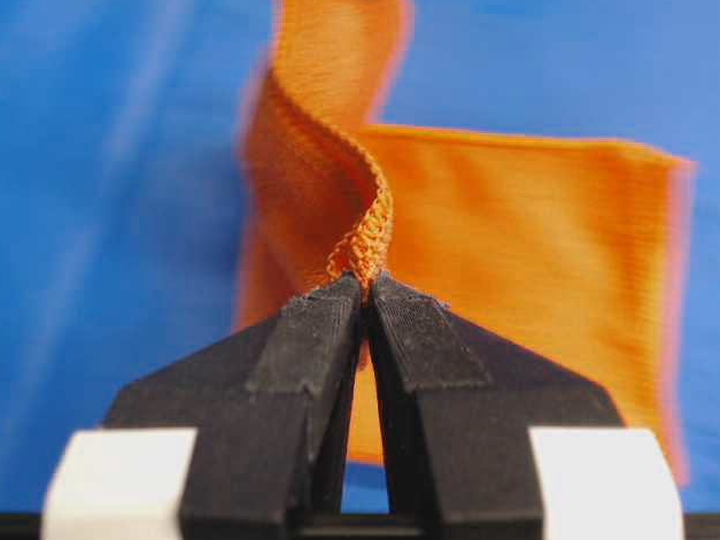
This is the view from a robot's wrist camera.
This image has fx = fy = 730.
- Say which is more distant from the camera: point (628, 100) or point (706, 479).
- Point (628, 100).
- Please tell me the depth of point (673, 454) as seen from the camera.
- 27.1 centimetres.
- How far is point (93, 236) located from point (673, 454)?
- 25.1 centimetres.
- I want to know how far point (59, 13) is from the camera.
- 37.5 centimetres.
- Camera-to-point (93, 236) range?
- 31.7 centimetres.
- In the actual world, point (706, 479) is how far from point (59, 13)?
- 36.8 centimetres.
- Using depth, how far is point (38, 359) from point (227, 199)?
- 10.3 centimetres.
